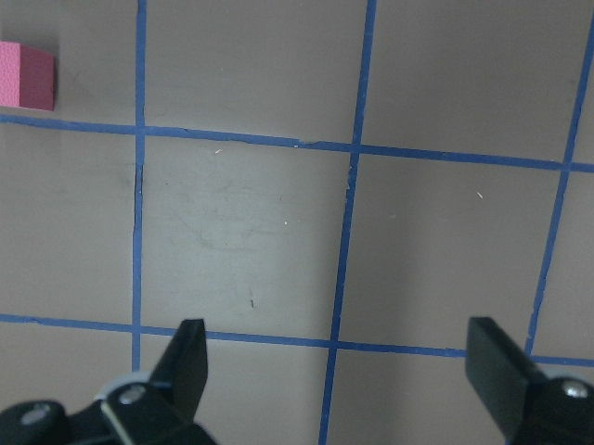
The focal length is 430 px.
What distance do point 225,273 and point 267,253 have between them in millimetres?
57

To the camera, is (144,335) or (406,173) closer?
(406,173)

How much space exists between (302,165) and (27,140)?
30.8 centimetres

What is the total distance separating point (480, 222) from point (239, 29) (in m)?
0.345

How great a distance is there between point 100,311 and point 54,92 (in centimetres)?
25.8

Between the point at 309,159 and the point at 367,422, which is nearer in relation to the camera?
the point at 309,159

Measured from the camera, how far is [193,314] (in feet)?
1.724

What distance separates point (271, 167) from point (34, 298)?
0.327m

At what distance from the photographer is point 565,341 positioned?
535mm

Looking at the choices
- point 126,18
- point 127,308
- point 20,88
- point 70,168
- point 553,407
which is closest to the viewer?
point 553,407

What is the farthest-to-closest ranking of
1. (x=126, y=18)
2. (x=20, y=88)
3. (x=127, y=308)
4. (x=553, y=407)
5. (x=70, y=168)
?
(x=127, y=308), (x=70, y=168), (x=126, y=18), (x=20, y=88), (x=553, y=407)

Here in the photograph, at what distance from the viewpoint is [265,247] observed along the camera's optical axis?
50.9 cm

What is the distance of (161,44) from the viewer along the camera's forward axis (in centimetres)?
46.3

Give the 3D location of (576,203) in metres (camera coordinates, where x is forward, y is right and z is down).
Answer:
(0.500, 0.315, -0.021)

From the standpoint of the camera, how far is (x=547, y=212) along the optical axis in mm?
502

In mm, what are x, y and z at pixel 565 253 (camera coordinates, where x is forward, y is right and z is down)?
(512, 309, 38)

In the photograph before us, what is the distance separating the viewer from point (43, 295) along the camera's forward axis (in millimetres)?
519

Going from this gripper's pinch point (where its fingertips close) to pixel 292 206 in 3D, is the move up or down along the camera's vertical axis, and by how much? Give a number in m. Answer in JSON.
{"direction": "up", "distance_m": 0.056}

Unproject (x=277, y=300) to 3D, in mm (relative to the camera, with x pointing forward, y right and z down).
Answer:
(523, -33, 96)

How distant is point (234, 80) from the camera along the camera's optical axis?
0.471 m

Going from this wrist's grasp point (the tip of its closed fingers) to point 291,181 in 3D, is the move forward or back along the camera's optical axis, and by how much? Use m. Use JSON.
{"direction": "forward", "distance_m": 0.335}

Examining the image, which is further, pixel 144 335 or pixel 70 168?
pixel 144 335

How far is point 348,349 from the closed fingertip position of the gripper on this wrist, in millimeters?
397

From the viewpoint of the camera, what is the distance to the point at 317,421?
1.820 ft

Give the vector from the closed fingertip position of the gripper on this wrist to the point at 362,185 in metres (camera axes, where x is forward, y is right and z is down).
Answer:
(0.336, 0.054, -0.079)

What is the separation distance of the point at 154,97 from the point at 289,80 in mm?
149

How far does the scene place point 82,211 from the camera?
19.65 inches
